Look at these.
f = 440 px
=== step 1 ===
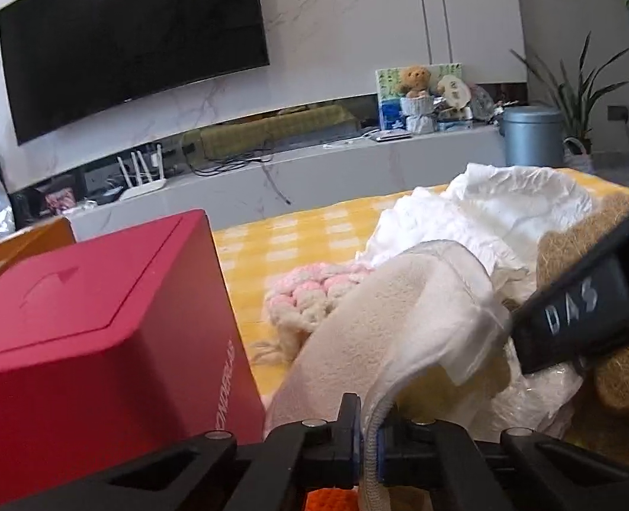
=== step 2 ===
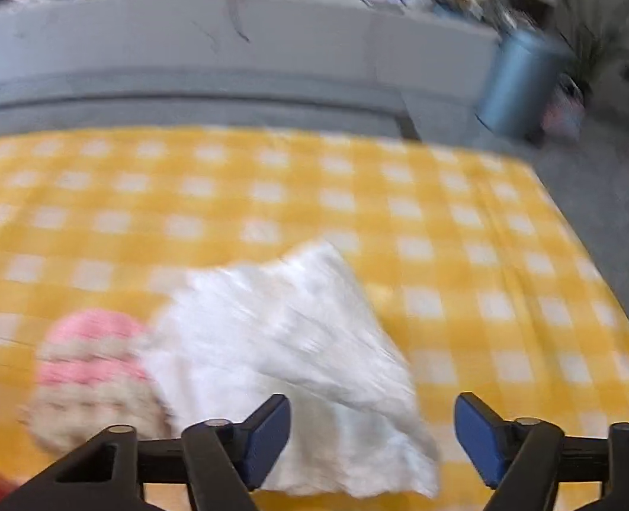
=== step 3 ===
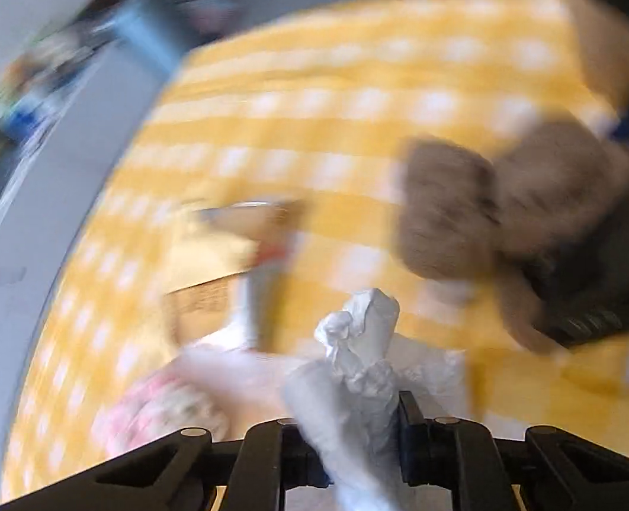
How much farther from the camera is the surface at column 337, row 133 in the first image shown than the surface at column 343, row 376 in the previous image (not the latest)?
169cm
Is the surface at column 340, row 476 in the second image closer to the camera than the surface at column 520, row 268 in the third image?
nope
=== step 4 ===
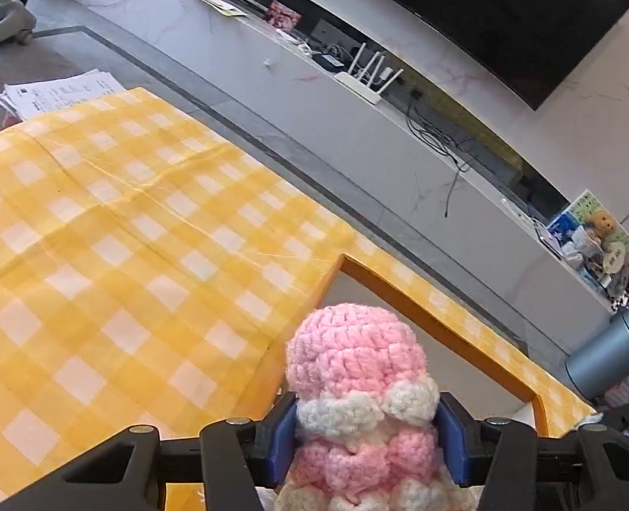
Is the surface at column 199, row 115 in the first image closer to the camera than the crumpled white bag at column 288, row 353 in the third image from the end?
nope
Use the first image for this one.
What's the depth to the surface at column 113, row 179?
181cm
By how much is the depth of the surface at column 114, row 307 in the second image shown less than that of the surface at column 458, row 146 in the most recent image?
151cm
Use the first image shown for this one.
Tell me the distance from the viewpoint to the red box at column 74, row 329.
10cm
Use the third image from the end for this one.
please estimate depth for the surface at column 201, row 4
127cm
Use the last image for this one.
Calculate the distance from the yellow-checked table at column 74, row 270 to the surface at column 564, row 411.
66cm
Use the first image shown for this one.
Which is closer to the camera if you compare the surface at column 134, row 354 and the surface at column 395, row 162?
the surface at column 134, row 354
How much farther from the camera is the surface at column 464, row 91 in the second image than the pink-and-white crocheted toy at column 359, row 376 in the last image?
140cm
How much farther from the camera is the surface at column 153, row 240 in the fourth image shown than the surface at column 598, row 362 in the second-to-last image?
25cm
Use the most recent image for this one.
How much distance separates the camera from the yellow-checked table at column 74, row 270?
31cm
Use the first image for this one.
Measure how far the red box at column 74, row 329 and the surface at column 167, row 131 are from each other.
185cm
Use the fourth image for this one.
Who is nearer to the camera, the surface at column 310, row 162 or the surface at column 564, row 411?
the surface at column 564, row 411
